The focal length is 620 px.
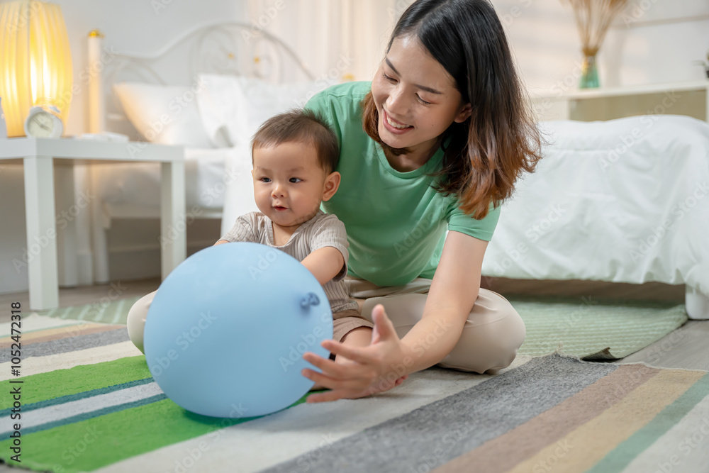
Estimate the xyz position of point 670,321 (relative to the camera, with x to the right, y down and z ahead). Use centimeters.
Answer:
(82, 22, 162)

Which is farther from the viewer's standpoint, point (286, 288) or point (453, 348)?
point (453, 348)

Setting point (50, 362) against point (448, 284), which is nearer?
point (448, 284)

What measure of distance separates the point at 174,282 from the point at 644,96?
3.35 meters

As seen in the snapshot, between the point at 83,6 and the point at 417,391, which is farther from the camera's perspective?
the point at 83,6

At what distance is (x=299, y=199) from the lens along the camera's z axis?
1056 mm

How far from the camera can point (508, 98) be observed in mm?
1048

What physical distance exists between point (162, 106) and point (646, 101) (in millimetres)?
2590

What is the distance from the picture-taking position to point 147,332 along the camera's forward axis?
2.74 feet

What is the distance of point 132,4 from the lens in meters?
2.70

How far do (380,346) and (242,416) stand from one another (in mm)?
217

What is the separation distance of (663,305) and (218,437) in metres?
1.56

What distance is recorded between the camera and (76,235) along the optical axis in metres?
2.49

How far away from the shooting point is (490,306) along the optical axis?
111 centimetres

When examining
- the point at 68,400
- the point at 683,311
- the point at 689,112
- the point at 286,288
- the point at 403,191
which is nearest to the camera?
the point at 286,288

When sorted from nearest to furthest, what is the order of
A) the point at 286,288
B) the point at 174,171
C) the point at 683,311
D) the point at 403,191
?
the point at 286,288 → the point at 403,191 → the point at 683,311 → the point at 174,171

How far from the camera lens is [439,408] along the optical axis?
3.02ft

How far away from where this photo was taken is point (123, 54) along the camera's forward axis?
2.65m

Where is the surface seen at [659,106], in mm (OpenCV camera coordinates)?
(1683, -716, 3441)

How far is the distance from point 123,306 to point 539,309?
50.1 inches

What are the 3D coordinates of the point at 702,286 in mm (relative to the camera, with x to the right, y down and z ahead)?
(881, 127, 1580)

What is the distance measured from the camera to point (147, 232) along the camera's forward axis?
111 inches

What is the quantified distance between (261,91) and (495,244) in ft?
4.30
